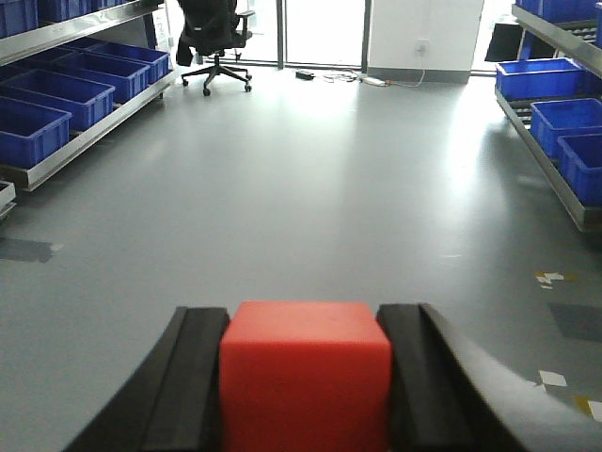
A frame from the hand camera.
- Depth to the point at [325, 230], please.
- About 2.02 m
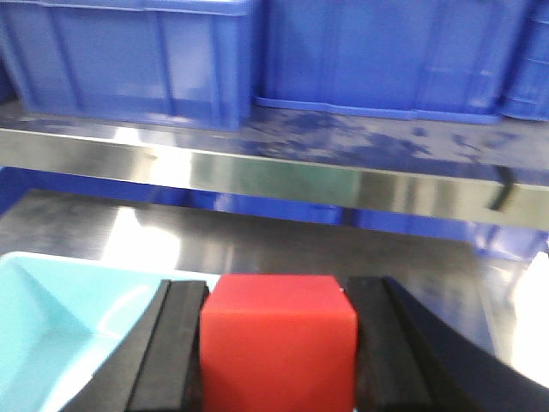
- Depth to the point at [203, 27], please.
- About 0.50 m
